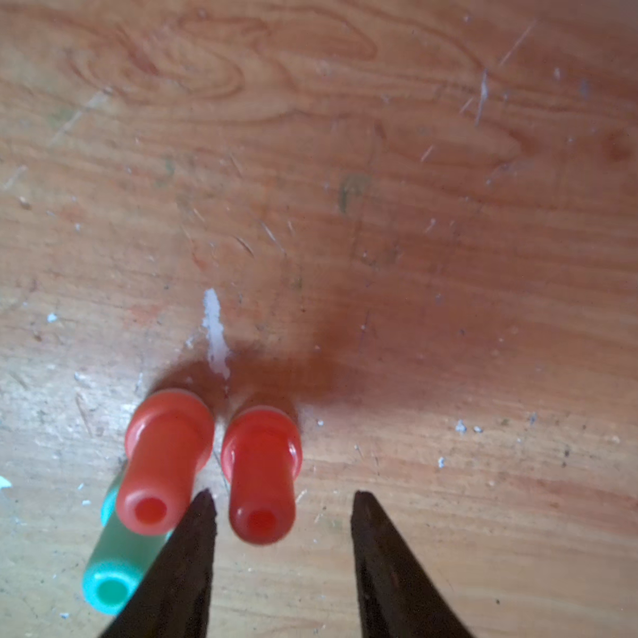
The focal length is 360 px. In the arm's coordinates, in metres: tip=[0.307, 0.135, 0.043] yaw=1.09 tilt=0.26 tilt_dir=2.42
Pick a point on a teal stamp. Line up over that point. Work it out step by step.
Teal stamp: at (111, 564)
Where the gripper would land: (288, 515)
Offset right in the image: about -0.045 m
Offset up in the image: about -0.010 m
Image right, in the arm's axes = (cos(yaw), sin(yaw)) = (cos(1.09), sin(1.09)) = (0.462, 0.887)
Image up, in the arm's axes = (-sin(yaw), cos(yaw)) = (-0.887, 0.462)
Move = offset right * image right + offset up * image up = -0.045 * (0.462, 0.887) + (-0.010) * (-0.887, 0.462) = (-0.012, -0.045) m
New position = tip + move = (0.307, 0.135) + (-0.012, -0.045) = (0.295, 0.090) m
Length of the move = sqrt((-0.012)^2 + (-0.045)^2) = 0.047 m
Already lined up (within 0.02 m)? 0.047 >= 0.02, so no
